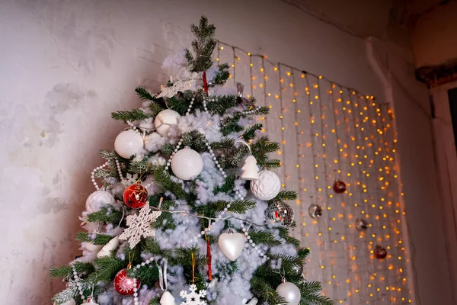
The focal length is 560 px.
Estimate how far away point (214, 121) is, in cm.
153.6
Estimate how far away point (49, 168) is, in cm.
182.8
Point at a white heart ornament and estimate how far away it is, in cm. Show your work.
Position in the image: (231, 245)
Edges: (227, 233), (236, 258)
Size in pixels = sqrt((236 - 227)^2 + (258 - 233)^2) = 27 px
True size ≈ 6.4 cm
Depth = focal length * true size / size in pixels = 560 * 6.4 / 27 = 132.7 cm
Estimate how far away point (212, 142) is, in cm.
151.4
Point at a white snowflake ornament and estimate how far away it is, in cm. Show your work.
Position in the image: (139, 226)
Edges: (127, 239), (154, 210)
Size in pixels = sqrt((154 - 127)^2 + (239 - 210)^2) = 40 px
True size ≈ 10.0 cm
Depth = focal length * true size / size in pixels = 560 * 10.0 / 40 = 140.0 cm
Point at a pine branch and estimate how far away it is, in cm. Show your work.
Position in the image: (201, 46)
Edges: (197, 72), (206, 17)
Size in pixels = sqrt((206 - 197)^2 + (72 - 17)^2) = 56 px
True size ≈ 16.1 cm
Depth = focal length * true size / size in pixels = 560 * 16.1 / 56 = 161.0 cm
